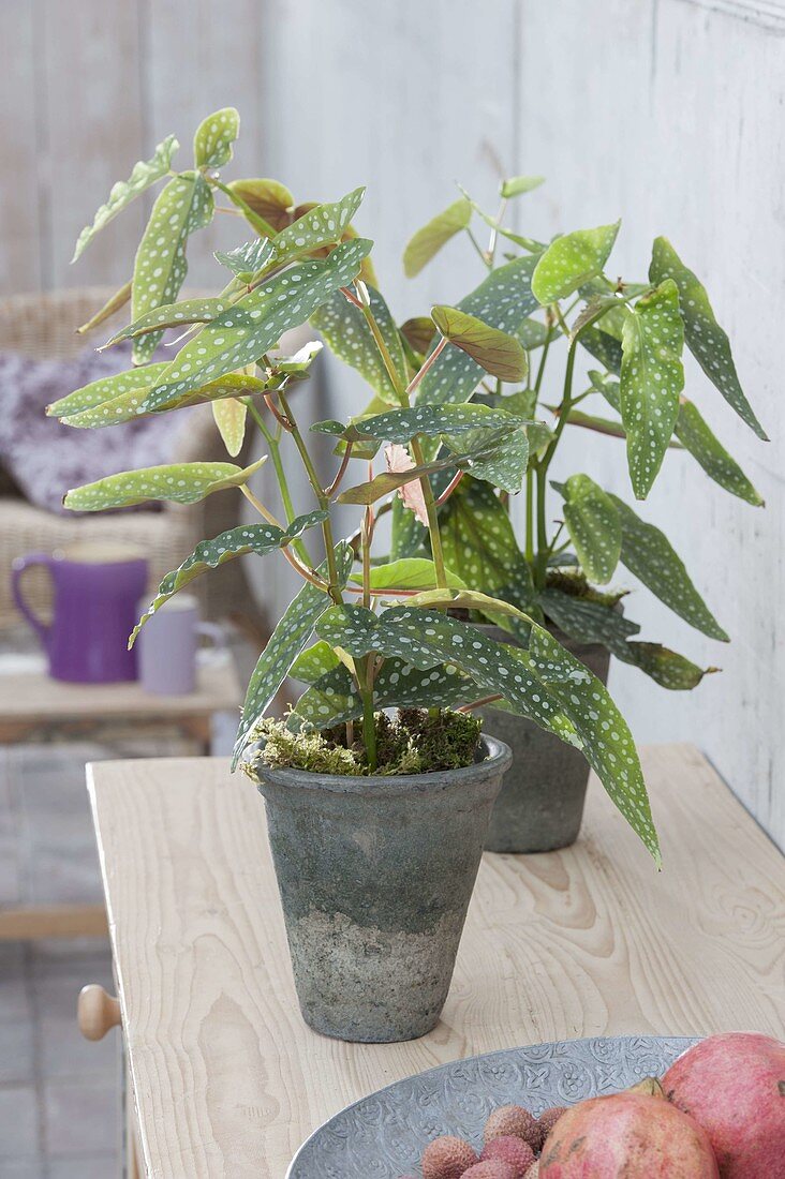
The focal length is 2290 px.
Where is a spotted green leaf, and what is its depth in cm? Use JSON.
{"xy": [596, 731], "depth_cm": 125.6}
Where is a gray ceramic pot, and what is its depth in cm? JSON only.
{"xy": [376, 888], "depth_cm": 127.0}
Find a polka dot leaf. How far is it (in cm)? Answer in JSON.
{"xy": [256, 323], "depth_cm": 117.6}
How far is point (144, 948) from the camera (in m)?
1.39
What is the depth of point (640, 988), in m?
1.36
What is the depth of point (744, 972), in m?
1.38
